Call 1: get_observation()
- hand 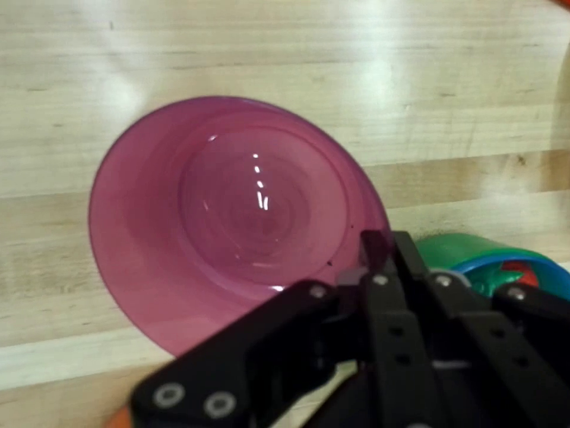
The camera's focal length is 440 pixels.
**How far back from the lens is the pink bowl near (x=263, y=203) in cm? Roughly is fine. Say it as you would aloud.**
twenty centimetres

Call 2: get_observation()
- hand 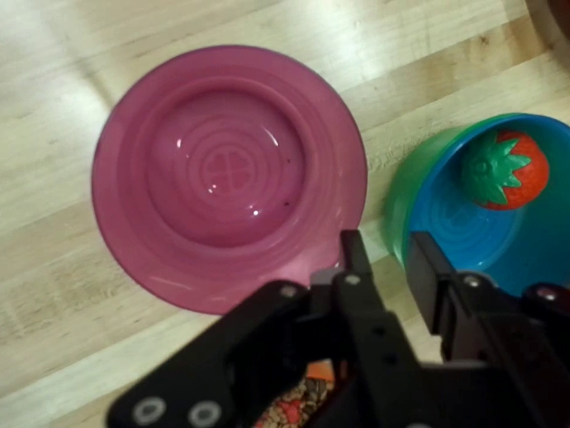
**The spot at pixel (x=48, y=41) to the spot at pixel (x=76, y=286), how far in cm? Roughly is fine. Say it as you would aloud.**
twelve centimetres

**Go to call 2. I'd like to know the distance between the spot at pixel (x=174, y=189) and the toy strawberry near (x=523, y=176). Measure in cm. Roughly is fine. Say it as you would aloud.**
seventeen centimetres

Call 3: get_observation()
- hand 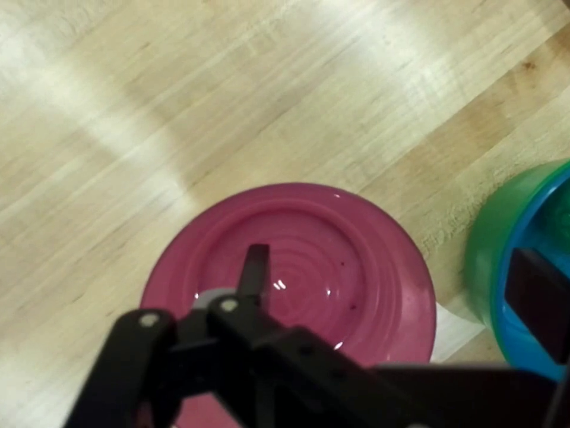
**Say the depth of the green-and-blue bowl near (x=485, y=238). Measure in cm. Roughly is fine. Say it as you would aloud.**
nineteen centimetres

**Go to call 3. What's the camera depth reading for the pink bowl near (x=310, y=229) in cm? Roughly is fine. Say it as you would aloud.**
twenty centimetres

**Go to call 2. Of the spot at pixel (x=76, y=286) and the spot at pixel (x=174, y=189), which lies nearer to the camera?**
the spot at pixel (x=174, y=189)

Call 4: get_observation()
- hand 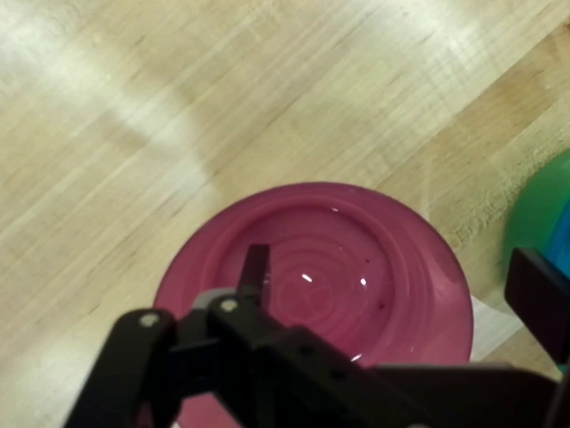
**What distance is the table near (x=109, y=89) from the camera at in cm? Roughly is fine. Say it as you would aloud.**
eighteen centimetres

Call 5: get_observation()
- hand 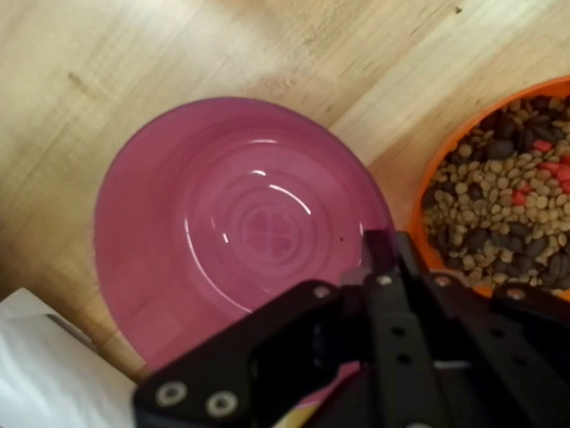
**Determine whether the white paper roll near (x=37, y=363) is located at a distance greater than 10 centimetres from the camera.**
yes

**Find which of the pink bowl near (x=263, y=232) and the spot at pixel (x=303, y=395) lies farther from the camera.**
the pink bowl near (x=263, y=232)

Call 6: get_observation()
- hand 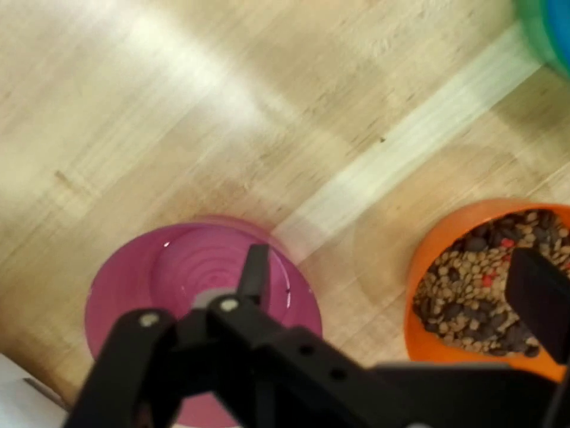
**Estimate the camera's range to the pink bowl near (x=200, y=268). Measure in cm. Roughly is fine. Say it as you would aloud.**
twenty-six centimetres

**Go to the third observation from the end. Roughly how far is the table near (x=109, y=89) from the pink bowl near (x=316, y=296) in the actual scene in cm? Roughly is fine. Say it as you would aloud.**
twelve centimetres

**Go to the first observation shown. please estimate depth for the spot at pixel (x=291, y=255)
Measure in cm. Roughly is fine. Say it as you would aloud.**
twenty centimetres

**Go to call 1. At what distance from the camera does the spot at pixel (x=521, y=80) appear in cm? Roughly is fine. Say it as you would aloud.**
twenty-two centimetres

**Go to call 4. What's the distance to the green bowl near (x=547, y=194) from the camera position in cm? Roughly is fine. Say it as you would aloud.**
sixteen centimetres

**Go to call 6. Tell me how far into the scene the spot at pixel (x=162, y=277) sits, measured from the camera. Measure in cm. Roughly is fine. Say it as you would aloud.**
twenty-seven centimetres

